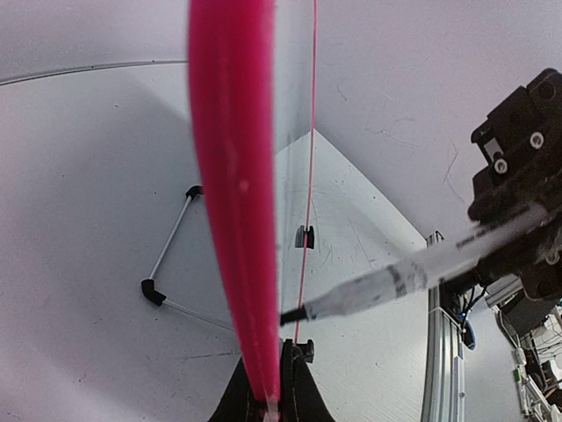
<question>does the camera sit more than 0.4 m from the point at column 333, row 189
Return JSON.</question>
<answer>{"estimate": true}</answer>
<question>how much deeper in the frame is the point at column 437, row 83 than the point at column 126, row 100
Report lengths in metres. Return JSON.</question>
<answer>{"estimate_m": 0.217}</answer>
<question>Compare the point at column 138, row 166 with the point at column 484, row 109: which one is closer to the camera? Return JSON.</question>
<answer>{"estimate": "point at column 138, row 166"}</answer>
<question>Who's closer to the camera, the point at column 168, row 218 or the point at column 492, row 291? Return JSON.</question>
<answer>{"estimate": "point at column 168, row 218"}</answer>
<question>How far is the point at column 492, row 291 away from the point at column 437, row 83 in metres? Return JSON.</question>
<answer>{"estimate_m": 0.643}</answer>
<question>need distance the point at column 484, row 109 to the point at column 333, row 189
Report lengths in metres. Return JSON.</question>
<answer>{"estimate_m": 0.442}</answer>
